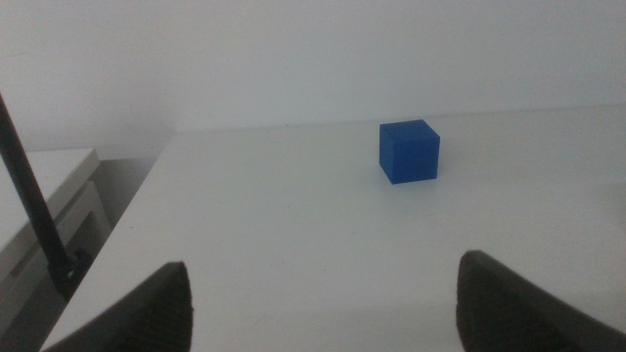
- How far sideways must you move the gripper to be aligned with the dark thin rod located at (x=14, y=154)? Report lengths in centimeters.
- Looks like 28.6cm to the left.
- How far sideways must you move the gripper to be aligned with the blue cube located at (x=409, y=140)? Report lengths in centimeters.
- Looks like 9.7cm to the right.
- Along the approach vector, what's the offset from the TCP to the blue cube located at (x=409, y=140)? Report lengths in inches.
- 13.5in.
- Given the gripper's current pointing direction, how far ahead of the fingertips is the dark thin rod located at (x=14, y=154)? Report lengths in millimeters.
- Estimated 300mm.
